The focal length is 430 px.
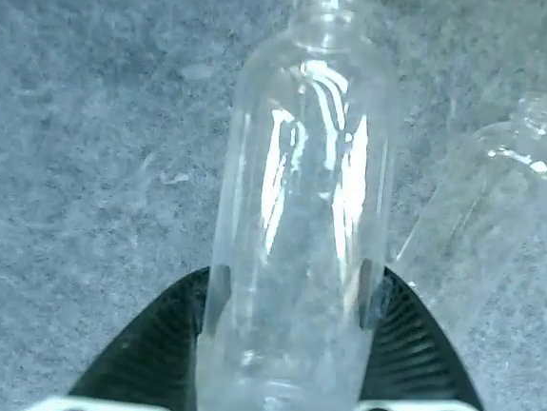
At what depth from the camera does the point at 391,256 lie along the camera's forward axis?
0.692ft

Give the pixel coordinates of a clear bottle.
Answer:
(303, 186)

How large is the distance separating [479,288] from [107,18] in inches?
8.55

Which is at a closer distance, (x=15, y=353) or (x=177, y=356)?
(x=177, y=356)

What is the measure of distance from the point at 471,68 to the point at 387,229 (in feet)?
0.28

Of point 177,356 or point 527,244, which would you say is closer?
point 177,356

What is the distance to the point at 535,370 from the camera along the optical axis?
0.22m

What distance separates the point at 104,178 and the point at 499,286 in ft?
0.66

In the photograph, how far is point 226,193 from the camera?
20.4cm

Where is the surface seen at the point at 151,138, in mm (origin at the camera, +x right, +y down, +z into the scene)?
(-56, -31, 200)

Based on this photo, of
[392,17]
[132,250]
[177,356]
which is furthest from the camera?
[132,250]

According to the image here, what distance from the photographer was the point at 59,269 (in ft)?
0.70

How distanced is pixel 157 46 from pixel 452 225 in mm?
162

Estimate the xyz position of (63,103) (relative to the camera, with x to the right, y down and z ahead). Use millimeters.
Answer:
(-95, -46, 197)

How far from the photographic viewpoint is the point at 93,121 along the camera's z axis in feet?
0.65

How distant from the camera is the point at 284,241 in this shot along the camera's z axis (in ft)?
0.58

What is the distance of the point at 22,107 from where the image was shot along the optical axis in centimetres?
19.7

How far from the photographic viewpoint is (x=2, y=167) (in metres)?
0.20
